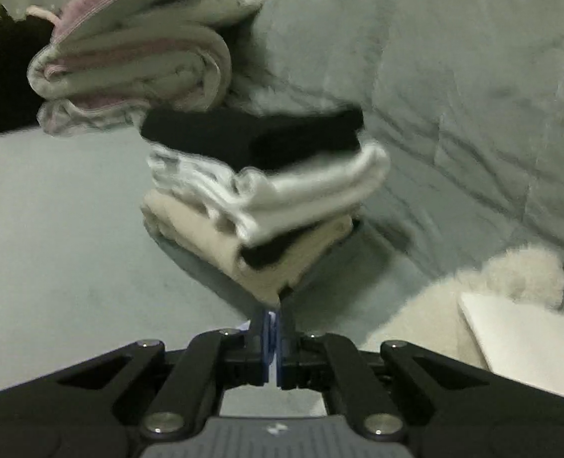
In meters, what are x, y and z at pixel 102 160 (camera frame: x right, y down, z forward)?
(-0.345, -0.131, 0.649)

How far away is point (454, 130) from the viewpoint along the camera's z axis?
0.395m

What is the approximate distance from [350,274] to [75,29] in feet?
2.535

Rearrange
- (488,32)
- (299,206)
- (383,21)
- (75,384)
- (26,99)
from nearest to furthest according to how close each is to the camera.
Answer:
(75,384)
(299,206)
(488,32)
(383,21)
(26,99)

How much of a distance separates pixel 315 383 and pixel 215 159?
0.228m

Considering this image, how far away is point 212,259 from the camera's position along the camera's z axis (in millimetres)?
310

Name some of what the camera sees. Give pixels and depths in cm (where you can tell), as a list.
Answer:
- grey quilt (498, 67): 33.7 cm
- white box (563, 373)

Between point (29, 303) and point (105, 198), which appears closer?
point (29, 303)

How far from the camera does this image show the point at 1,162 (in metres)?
0.635

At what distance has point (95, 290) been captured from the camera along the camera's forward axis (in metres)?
0.348

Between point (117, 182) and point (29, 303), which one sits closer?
point (29, 303)

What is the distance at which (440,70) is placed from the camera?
0.408m

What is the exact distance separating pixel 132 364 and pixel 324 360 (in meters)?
0.049

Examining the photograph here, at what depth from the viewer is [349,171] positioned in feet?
1.019

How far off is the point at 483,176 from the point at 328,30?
1.390ft

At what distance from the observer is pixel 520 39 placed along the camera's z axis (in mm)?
308

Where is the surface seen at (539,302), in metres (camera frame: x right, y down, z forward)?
(0.209, 0.060, 0.247)

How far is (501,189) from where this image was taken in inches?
13.53
